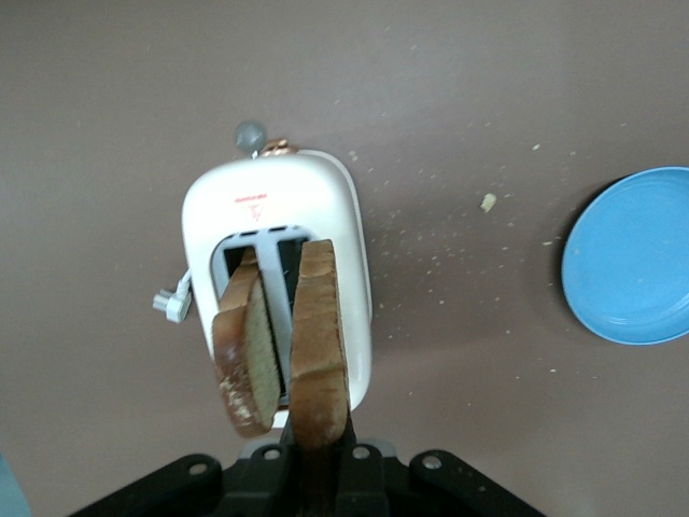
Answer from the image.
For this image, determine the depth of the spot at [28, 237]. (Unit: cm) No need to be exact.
47 cm
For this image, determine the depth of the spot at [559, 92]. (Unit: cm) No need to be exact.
43 cm
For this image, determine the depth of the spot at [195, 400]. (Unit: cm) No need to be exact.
52 cm
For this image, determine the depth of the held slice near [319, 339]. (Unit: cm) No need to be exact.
15 cm
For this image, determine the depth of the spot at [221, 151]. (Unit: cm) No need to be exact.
45 cm
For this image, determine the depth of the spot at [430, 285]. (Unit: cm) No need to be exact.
48 cm
